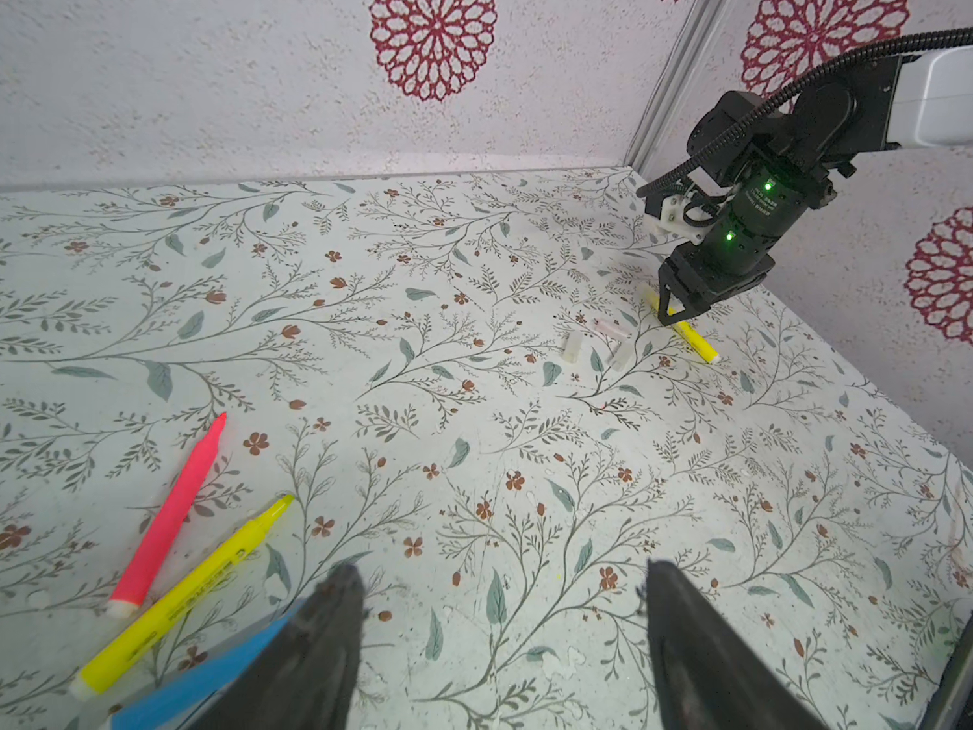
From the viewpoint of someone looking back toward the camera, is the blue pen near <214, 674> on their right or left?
right
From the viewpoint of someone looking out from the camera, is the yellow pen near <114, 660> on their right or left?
left
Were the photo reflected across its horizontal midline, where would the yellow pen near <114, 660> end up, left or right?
left
